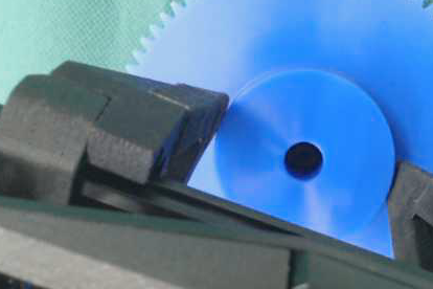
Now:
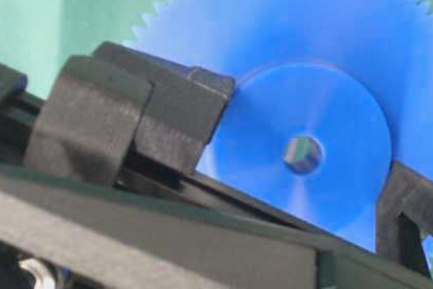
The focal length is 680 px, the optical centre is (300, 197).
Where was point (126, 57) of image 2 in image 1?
moved
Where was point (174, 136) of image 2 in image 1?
moved
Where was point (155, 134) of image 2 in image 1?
moved
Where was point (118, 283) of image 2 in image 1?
moved
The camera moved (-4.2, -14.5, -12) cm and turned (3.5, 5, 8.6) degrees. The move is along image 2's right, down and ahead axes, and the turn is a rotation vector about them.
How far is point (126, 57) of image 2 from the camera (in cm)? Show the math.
In image 1: it moved, so can't triangulate
Depth by eye ≈ 13.6 cm
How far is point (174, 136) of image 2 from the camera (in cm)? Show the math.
In image 1: it moved, so can't triangulate
Depth by eye ≈ 12.9 cm
